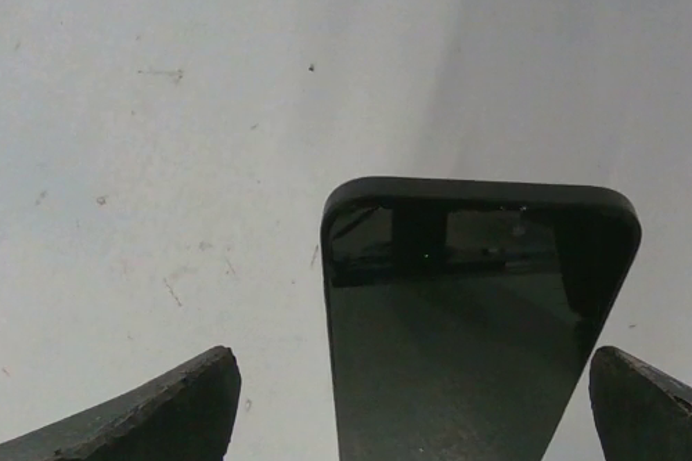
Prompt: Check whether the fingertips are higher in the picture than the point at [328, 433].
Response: yes

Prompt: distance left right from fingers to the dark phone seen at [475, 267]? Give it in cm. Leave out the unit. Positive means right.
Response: 1.5

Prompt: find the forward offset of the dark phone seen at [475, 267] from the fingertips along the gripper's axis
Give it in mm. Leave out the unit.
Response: 9

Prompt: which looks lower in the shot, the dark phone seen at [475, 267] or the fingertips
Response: the fingertips

